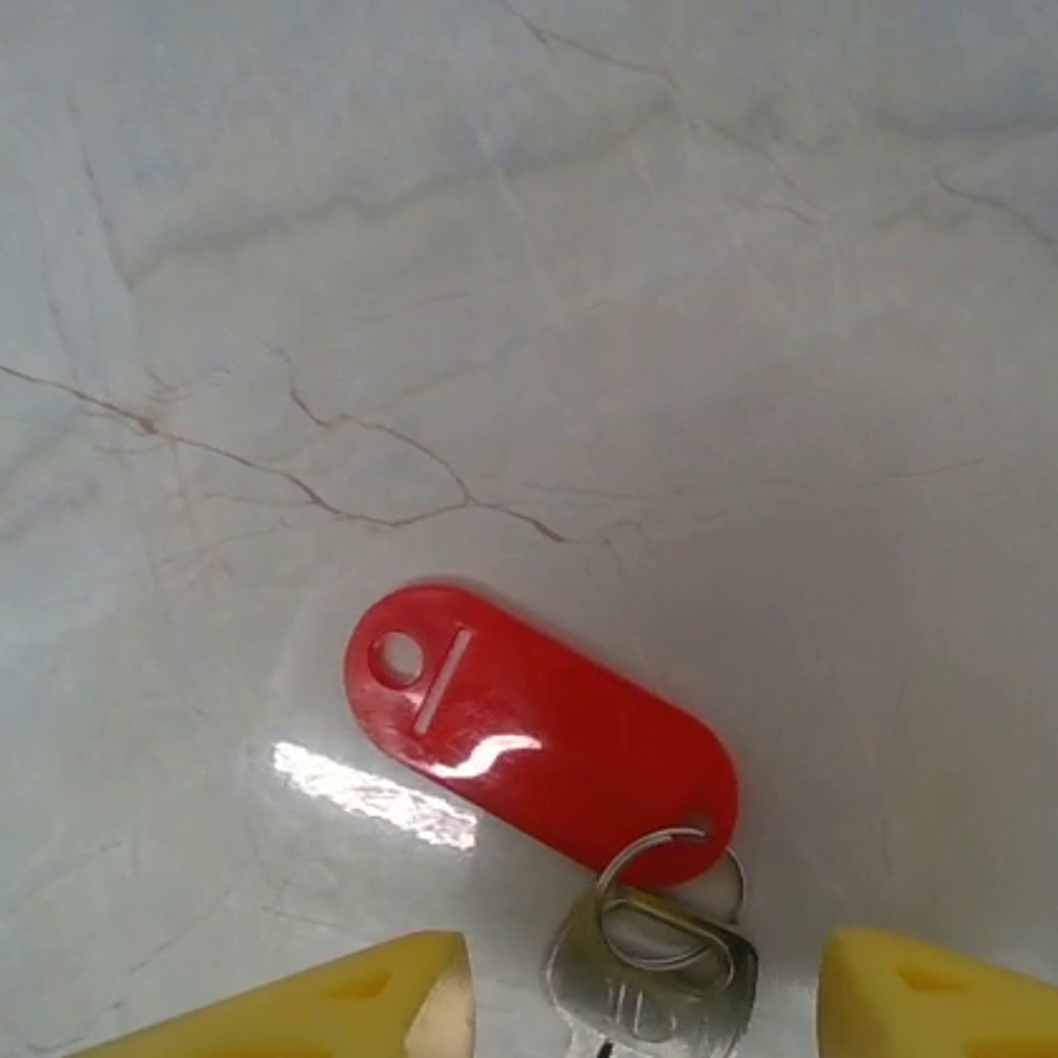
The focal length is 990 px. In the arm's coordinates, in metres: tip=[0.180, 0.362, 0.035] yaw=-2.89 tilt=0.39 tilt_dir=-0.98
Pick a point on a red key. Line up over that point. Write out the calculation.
Red key: pixel (482, 704)
Where the gripper would land: (663, 900)
Gap right in the image ≈ -0.020 m
Gap up in the image ≈ 0.023 m
Image right, in the arm's axes = (cos(yaw), sin(yaw)) = (cos(-2.89), sin(-2.89)) = (-0.969, -0.249)
Image up, in the arm's axes = (-sin(yaw), cos(yaw)) = (0.249, -0.969)
Move = gap right * image right + gap up * image up = -0.020 * (-0.969, -0.249) + 0.023 * (0.249, -0.969) = (0.025, -0.017) m
New position = tip + move = (0.180, 0.362) + (0.025, -0.017) = (0.205, 0.345) m
Length of the move = sqrt(0.025^2 + (-0.017)^2) = 0.030 m
Already lined up (within 0.02 m)? 0.030 >= 0.02, so no
